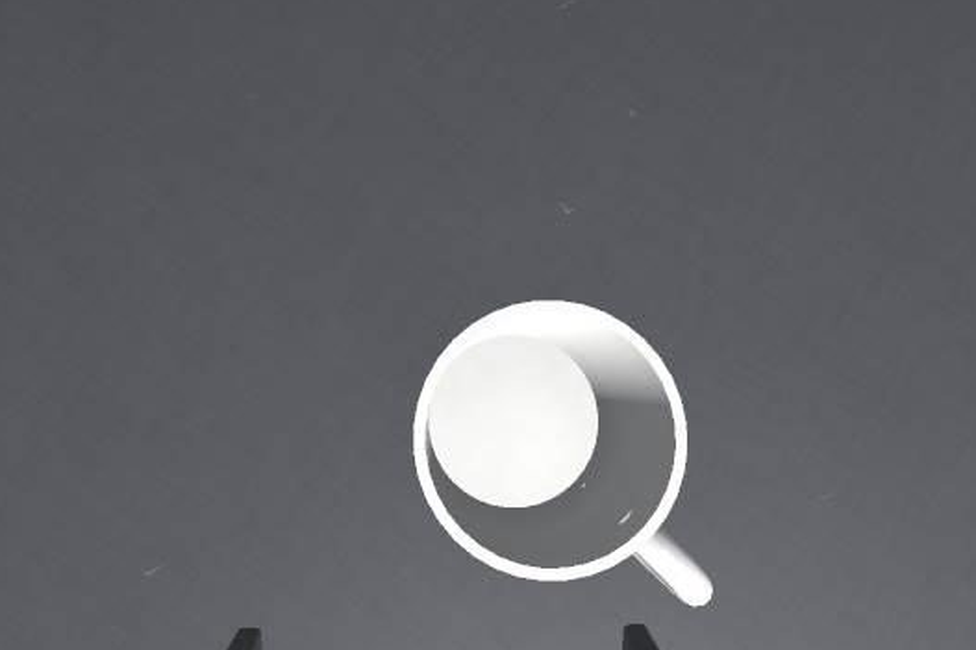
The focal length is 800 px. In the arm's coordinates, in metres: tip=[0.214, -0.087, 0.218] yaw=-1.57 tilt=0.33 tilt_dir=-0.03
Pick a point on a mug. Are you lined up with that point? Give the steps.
Mug: at (556, 447)
Spot straight below the gripper: (439, 504)
Error right in the image ≈ 0.045 m
Error up in the image ≈ 0.021 m
Image right, in the arm's axes = (cos(yaw), sin(yaw)) = (cos(-1.57), sin(-1.57)) = (0.001, -1.000)
Image up, in the arm's axes = (-sin(yaw), cos(yaw)) = (1.000, 0.001)
Move = error right × image right + error up × image up = 0.045 × (0.001, -1.000) + 0.021 × (1.000, 0.001) = (0.021, -0.045) m
Goal = tip + move = (0.214, -0.087) + (0.021, -0.045) = (0.235, -0.132) m
Length of the move = √(0.021² + (-0.045)²) = 0.050 m
Lined up (within 0.02 m)? 0.050 ≥ 0.02, so no
